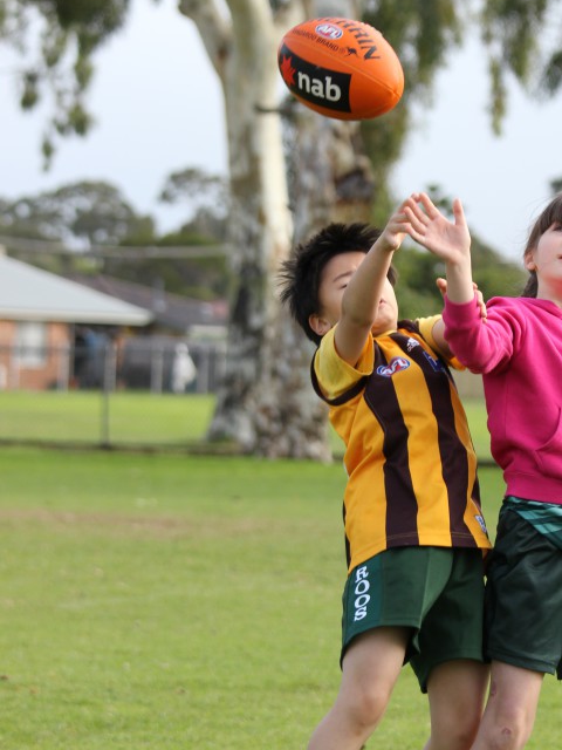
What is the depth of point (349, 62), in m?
8.36
